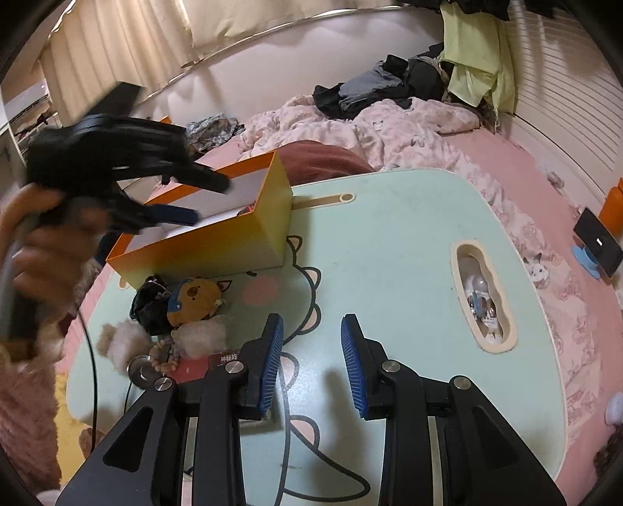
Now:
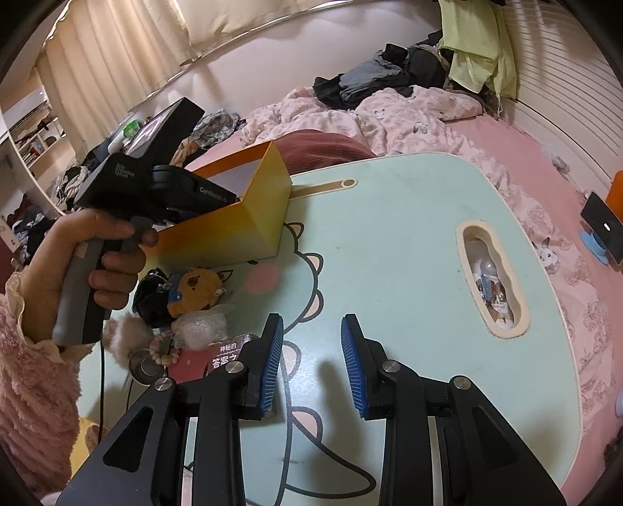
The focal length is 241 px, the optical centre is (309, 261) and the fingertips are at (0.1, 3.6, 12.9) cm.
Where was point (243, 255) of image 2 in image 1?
[243, 265]
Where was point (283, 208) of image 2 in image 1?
[284, 220]
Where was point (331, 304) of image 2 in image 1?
[328, 318]
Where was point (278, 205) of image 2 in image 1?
[279, 216]
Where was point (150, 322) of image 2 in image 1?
[149, 330]
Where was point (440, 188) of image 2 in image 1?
[435, 206]
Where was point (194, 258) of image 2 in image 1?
[192, 269]
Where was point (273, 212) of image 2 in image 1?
[273, 225]
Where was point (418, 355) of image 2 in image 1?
[414, 363]
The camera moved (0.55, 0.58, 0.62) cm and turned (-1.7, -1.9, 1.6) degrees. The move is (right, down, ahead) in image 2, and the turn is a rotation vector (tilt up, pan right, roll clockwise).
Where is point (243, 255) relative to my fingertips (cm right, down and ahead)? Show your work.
In image 1: (243, 265)
Lens distortion: small
Corrected for the turn = (243, 265) rotated by (1.7, 1.9, -1.6) degrees = (252, 260)
Parallax in x = 252 - 243 = 9 px, too small to triangulate
Depth by eye ≈ 22.1 cm
Right of the camera ≈ -6.2 cm
Down from the camera ≈ -0.5 cm
From the fingertips = (right, down, depth) - fingertips = (-6.2, -0.5, 22.1) - (0.1, 3.6, 12.9) = (-6.3, -4.1, 9.2) cm
Between the fingers? no
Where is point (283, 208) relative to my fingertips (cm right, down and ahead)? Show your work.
In image 1: (284, 220)
Lens distortion: small
Corrected for the turn = (284, 220) rotated by (1.7, 1.9, -1.6) degrees = (291, 213)
Parallax in x = 291 - 283 = 8 px, too small to triangulate
Depth by eye ≈ 25.0 cm
Right of the camera = (x - centre x) × depth / focal length = (283 - 309) × 25.0 / 241 = -2.7 cm
Down from the camera = (y - centre y) × depth / focal length = (208 - 261) × 25.0 / 241 = -5.5 cm
From the fingertips = (right, down, depth) - fingertips = (-2.7, -5.5, 25.0) - (0.1, 3.6, 12.9) = (-2.8, -9.1, 12.1) cm
Between the fingers? no
